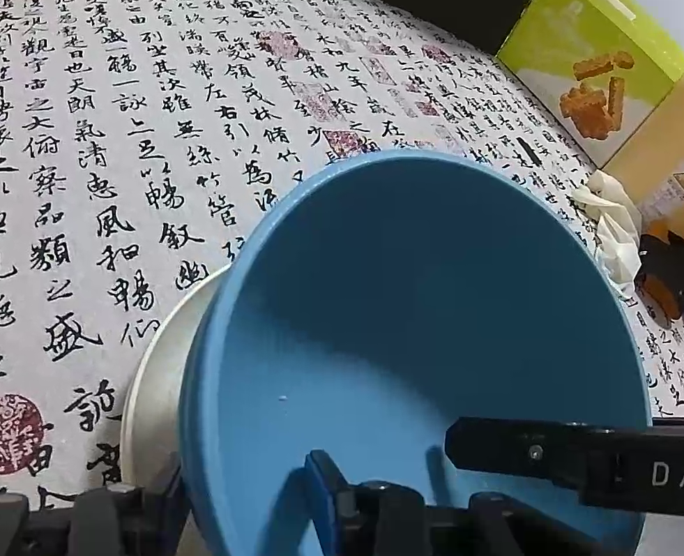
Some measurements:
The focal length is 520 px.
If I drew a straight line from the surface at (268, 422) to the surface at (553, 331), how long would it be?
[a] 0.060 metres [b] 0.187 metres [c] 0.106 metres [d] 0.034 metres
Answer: c
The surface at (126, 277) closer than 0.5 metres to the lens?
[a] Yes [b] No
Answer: a
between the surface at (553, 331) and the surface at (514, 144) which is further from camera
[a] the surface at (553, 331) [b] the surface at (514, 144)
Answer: b
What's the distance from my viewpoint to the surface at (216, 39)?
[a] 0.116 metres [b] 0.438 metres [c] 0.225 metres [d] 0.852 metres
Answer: b
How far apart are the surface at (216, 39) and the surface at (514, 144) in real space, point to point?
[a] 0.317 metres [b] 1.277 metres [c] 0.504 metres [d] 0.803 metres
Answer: a
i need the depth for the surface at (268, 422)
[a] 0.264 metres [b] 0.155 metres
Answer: b
